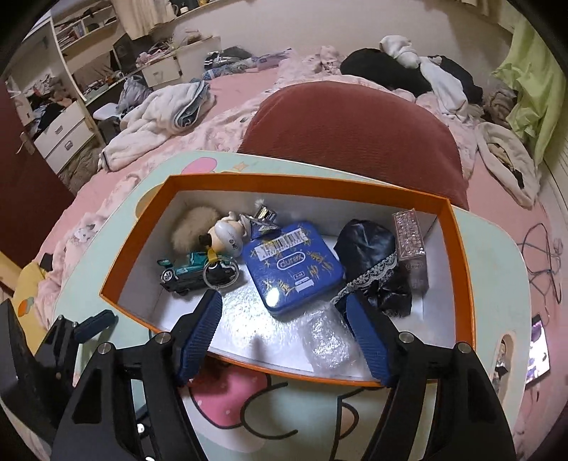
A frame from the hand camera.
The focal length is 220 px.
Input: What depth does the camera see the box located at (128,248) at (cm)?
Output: About 13.7 centimetres from the camera.
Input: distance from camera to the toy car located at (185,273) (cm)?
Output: I'd say 16.3 centimetres.
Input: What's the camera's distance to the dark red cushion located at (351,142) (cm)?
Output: I'd say 23.7 centimetres.
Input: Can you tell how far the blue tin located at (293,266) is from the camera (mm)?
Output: Close to 161 millimetres.
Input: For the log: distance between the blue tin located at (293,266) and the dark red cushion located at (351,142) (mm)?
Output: They're about 173 millimetres apart.
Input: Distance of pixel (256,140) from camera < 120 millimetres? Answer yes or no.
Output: no
